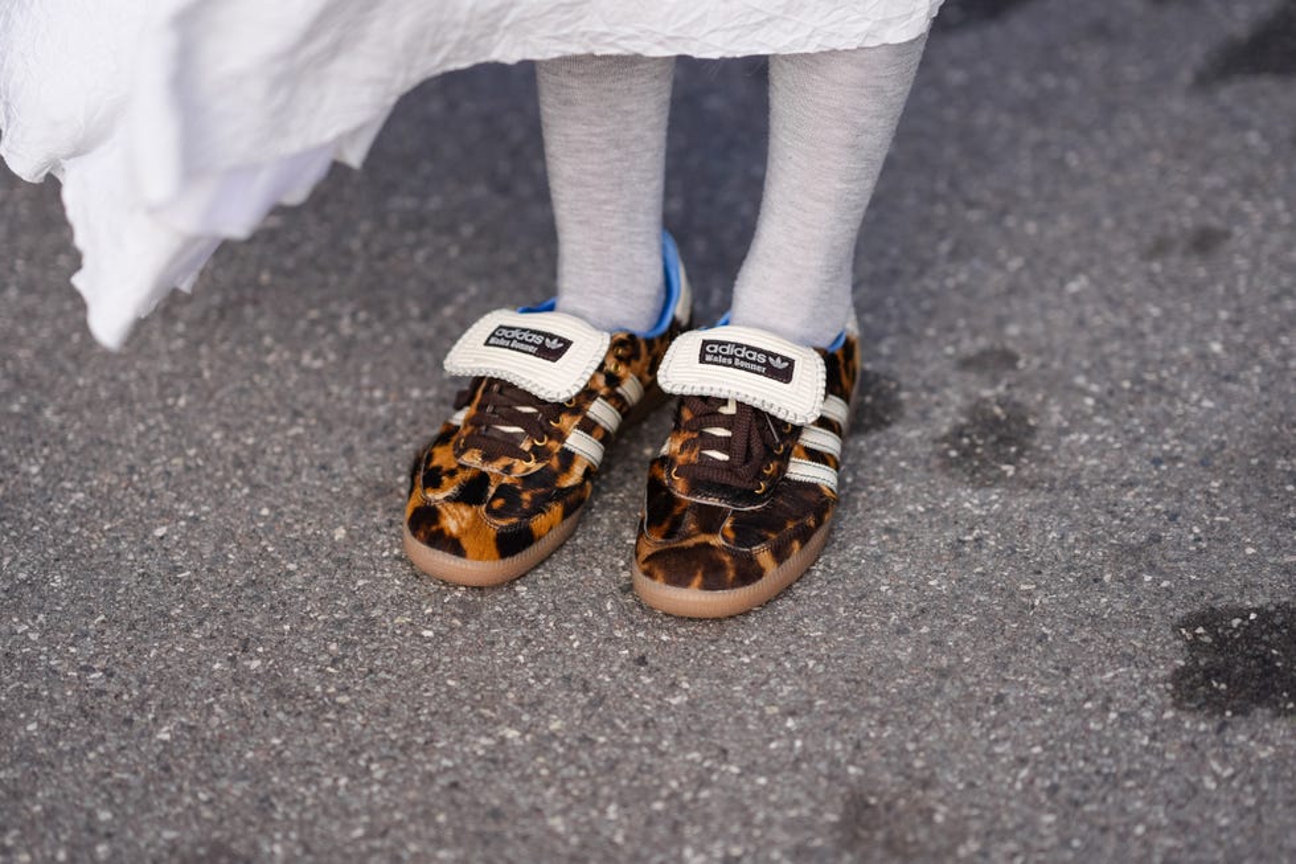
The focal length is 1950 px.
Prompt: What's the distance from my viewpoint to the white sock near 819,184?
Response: The camera is 105.7 cm from the white sock near 819,184.

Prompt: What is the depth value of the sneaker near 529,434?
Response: 108.6 cm, roughly.

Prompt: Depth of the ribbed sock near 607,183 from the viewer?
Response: Roughly 109.6 cm from the viewpoint.

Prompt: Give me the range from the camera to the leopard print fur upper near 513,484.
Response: 107.6 cm from the camera.

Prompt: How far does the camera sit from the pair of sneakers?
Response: 106.1 cm.

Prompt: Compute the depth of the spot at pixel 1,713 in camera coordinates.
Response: 102.7 cm, roughly.

